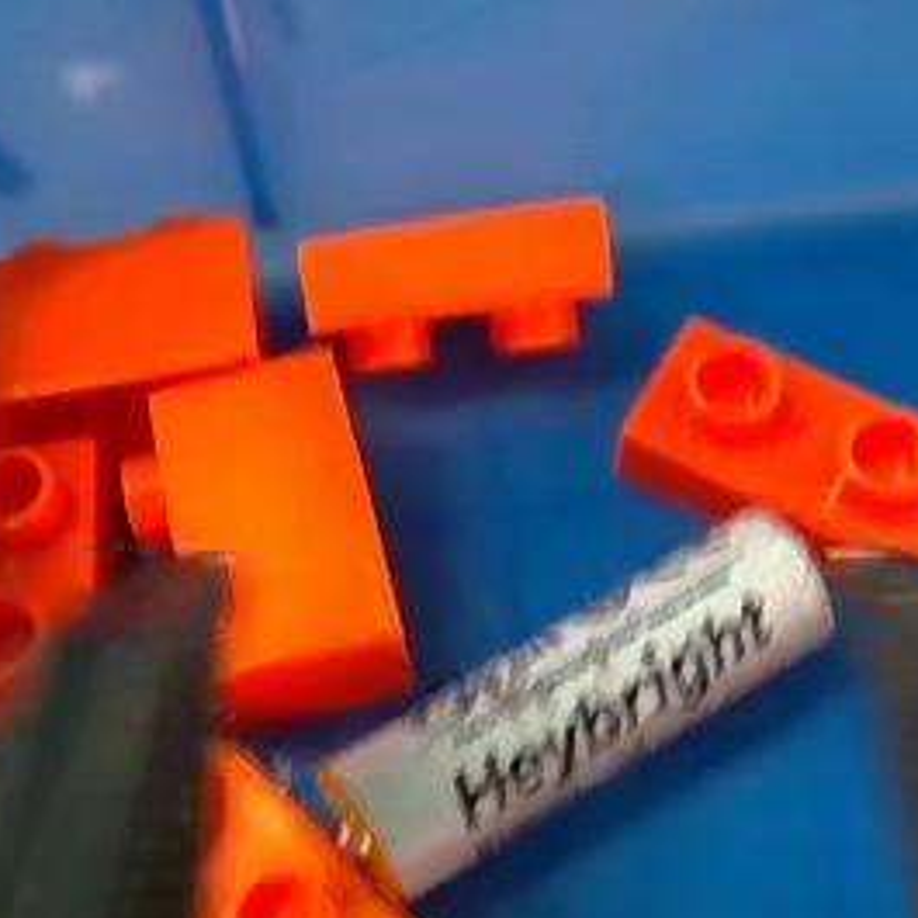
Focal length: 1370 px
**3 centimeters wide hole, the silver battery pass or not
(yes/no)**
yes

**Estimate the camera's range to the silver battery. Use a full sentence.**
The distance from the camera to the silver battery comes out to 12.5 centimeters.

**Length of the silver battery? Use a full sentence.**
The real-world length of the silver battery comes to approximately 5.2 centimeters.

